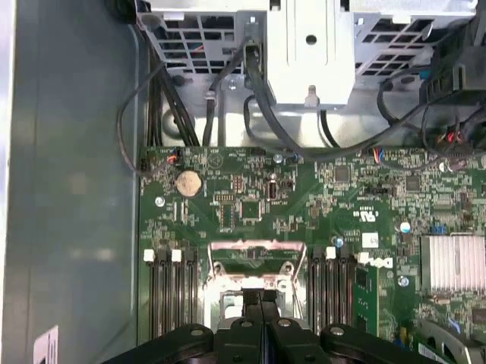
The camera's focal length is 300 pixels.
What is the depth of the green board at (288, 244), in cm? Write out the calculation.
Real size ≈ 22.4 cm
Endpoints: (139, 244), (419, 244)
Size in pixels = 419 - 139 = 280 px
Depth = focal length · real size / size in pixels = 300 · 22.4 / 280 = 24.0 cm
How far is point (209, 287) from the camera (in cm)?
23.4
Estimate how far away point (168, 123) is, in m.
0.258
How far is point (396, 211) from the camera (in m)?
0.242
